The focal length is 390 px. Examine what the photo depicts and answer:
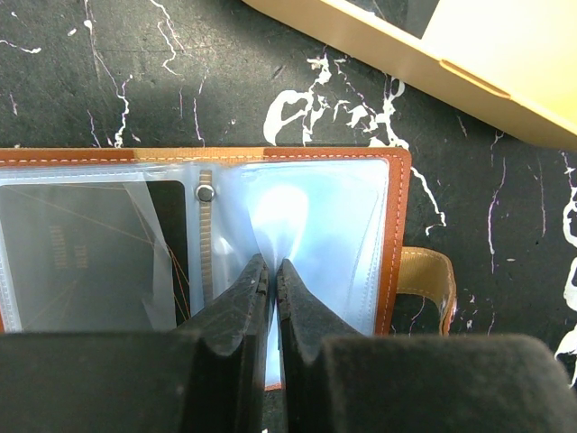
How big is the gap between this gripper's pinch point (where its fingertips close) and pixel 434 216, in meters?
0.074

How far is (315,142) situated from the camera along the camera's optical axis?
14.5 cm

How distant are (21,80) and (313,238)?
108 millimetres

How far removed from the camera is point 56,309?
13.7cm

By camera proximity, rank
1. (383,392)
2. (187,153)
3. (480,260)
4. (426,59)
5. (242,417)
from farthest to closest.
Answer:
(480,260), (187,153), (426,59), (242,417), (383,392)

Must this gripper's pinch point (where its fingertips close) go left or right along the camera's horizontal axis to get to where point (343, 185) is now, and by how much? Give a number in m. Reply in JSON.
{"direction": "right", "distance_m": 0.027}

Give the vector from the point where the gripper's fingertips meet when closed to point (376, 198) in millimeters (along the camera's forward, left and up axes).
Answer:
(1, -40, 26)

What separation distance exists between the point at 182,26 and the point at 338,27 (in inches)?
2.03

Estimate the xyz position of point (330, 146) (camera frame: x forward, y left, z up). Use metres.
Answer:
(0.147, -0.016, 0.026)

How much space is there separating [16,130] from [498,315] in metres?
0.217

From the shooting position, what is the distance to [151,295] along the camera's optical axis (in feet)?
0.470

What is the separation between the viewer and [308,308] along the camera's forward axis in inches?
3.70

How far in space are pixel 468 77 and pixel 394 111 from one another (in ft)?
0.142

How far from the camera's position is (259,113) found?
0.137 meters

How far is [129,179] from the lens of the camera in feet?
0.434

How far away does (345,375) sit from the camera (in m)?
0.032

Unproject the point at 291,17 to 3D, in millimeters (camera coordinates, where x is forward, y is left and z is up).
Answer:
(116, -1, 59)

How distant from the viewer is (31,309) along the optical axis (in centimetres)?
13.4

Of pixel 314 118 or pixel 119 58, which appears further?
pixel 314 118

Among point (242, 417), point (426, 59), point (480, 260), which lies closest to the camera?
point (242, 417)

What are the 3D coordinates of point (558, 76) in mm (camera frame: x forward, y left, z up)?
(159, -109, 56)

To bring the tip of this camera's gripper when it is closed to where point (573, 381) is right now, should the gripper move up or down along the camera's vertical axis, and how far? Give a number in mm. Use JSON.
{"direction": "down", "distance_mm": 74}

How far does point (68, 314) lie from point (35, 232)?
3.2 cm

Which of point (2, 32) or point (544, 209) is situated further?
point (544, 209)

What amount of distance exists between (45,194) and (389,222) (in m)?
0.127

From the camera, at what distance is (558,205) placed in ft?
0.600

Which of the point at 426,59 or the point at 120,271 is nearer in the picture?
the point at 426,59
